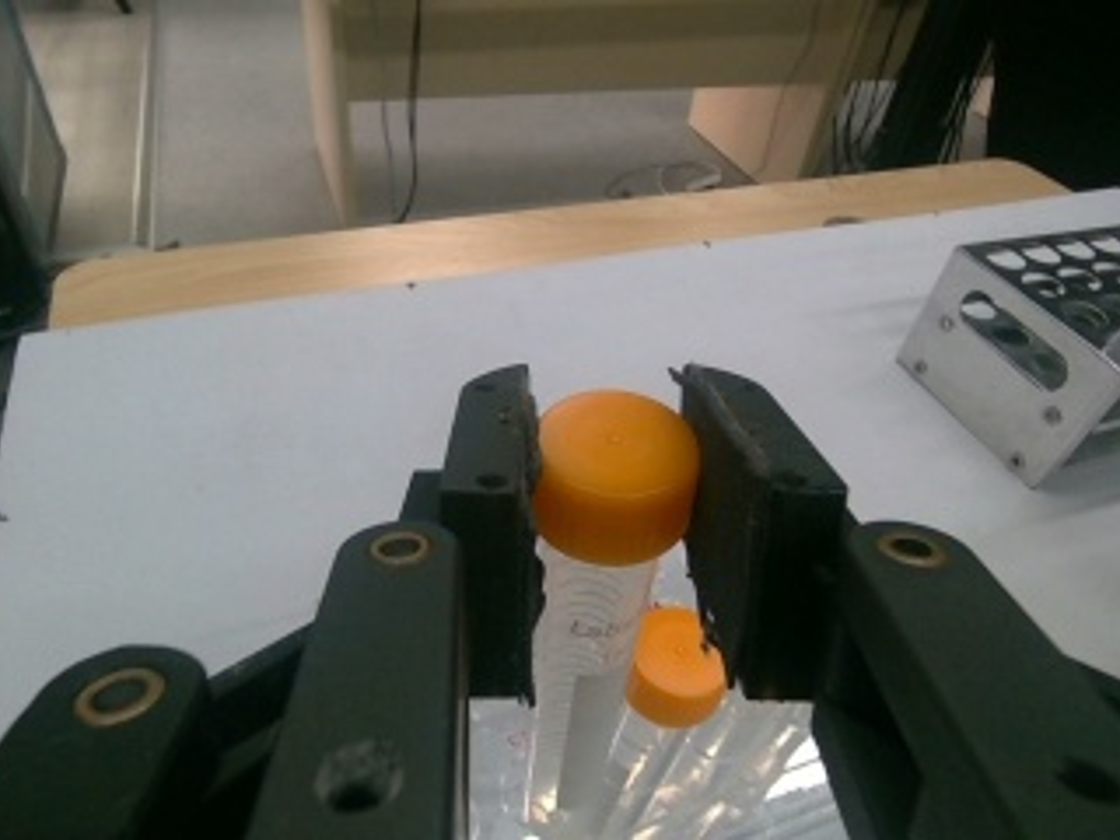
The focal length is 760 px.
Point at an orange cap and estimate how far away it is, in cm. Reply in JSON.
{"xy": [673, 687], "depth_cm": 13.6}
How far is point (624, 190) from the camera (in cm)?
198.7
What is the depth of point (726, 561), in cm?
8.7
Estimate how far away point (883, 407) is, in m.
0.392
